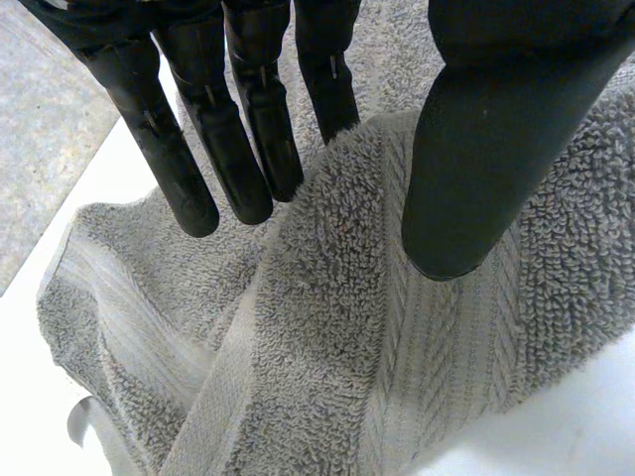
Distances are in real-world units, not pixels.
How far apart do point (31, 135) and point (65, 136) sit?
0.041 m

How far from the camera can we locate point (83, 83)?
0.555m

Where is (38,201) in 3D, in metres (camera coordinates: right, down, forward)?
(-0.388, -0.055, 0.534)

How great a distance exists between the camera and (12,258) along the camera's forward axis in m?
0.521

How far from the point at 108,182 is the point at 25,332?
0.642 feet

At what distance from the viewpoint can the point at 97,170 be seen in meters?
0.537

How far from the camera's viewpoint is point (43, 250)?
514 mm

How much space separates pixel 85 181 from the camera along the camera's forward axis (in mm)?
544

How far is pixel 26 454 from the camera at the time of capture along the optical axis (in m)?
0.303

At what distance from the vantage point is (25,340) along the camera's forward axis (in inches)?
16.21

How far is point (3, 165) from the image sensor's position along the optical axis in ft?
1.650

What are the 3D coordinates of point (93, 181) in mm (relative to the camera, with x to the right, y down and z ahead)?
(-306, -81, 526)

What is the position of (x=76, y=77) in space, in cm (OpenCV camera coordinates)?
(-34.3, -23.3, 54.9)

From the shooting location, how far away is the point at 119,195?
0.450 metres

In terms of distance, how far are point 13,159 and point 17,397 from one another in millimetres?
320

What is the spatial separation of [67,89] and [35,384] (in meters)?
0.405
